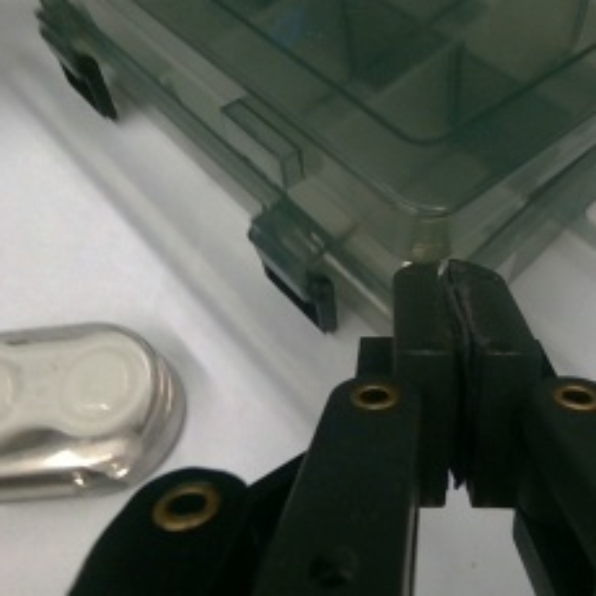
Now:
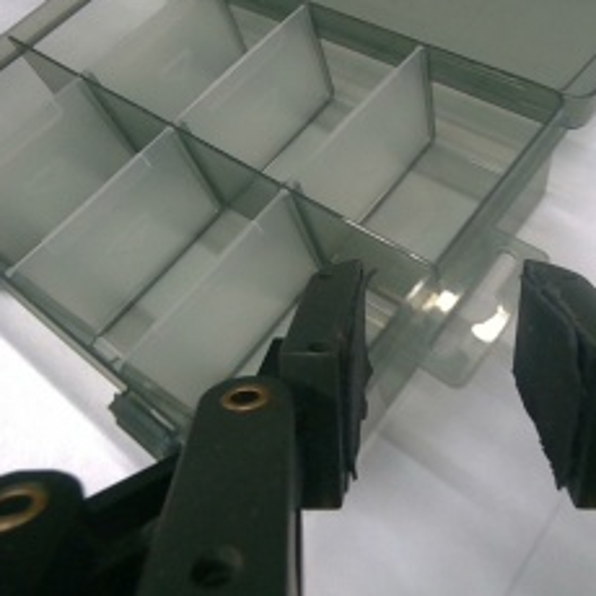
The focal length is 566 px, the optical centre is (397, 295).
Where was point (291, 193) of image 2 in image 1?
[456, 49]
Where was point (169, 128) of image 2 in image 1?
out of view
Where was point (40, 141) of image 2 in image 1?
out of view
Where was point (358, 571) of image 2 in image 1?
hidden
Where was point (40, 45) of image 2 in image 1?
out of view
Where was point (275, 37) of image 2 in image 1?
out of view
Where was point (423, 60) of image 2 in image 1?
out of view
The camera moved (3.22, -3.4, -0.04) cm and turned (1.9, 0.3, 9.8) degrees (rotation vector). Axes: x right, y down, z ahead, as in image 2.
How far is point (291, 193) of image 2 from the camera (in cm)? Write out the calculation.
Same point in image 1: (456, 49)
Lens distortion: small
Without the rotation = (456, 49) rotated by (-1.9, -0.3, -9.8) degrees = (412, 65)
Shift in y = 65 - 193 = -128 px
Pixels from centre = 65 - 295 = -230 px
Depth = (focal length * move down - pixels from centre * move ahead) / shift = (566 * (-3.4) - (-230) * (-0.04)) / (-128) = (-1924.4 - 9.2) / (-128) = -1933.6 / (-128) = 15.1 cm
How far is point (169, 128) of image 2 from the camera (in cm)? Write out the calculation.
Same point in image 1: out of view, so can't triangulate
Depth by eye ≈ 16.8 cm
